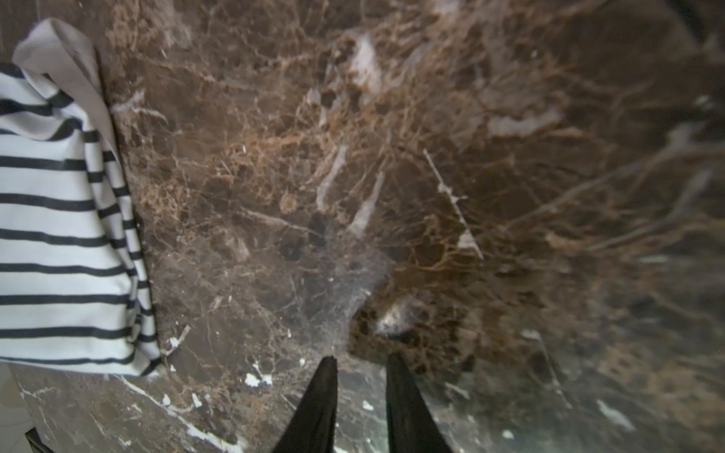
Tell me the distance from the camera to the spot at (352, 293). 9.7cm
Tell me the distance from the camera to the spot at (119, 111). 13.0cm
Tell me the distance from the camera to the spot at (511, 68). 6.4cm
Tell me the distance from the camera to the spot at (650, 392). 6.7cm
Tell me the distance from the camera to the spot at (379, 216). 8.6cm
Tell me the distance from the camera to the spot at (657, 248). 6.0cm
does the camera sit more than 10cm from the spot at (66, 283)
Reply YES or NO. YES
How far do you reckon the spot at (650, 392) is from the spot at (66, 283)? 26.0cm
